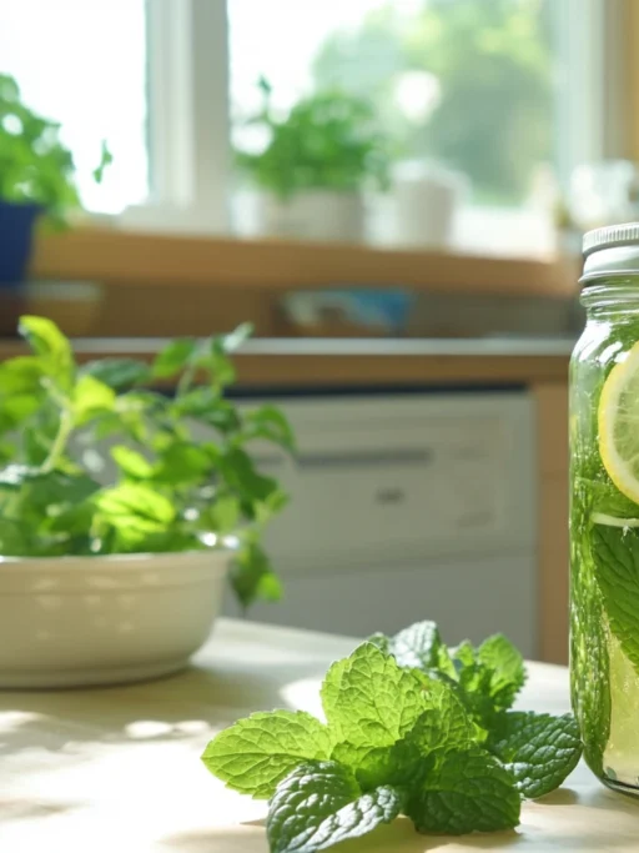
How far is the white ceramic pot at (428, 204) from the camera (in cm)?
317.9
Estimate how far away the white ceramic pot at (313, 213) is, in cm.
295.4
